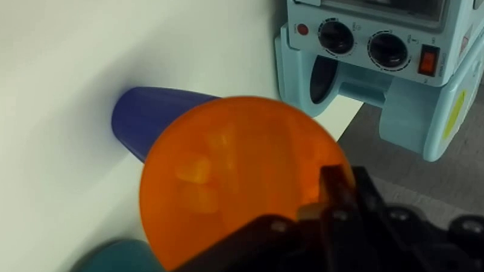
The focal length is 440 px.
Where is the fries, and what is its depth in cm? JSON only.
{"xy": [196, 173], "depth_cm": 17.7}
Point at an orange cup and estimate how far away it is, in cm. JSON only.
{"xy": [245, 182], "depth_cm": 17.6}
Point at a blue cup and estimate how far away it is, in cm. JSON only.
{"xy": [145, 116], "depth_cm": 33.1}
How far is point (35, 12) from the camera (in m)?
0.274
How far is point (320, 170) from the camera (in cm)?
17.2
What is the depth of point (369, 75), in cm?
60.6
